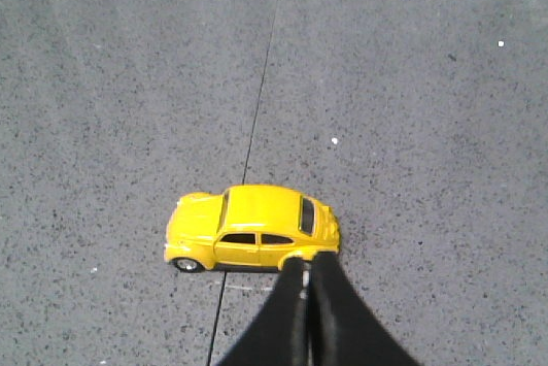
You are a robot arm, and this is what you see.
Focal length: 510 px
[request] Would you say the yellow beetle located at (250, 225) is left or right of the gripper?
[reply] left
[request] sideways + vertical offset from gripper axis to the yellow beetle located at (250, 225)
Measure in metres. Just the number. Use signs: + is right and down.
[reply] (-0.035, 0.067)
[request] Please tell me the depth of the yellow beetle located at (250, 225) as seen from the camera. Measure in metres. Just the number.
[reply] 0.286
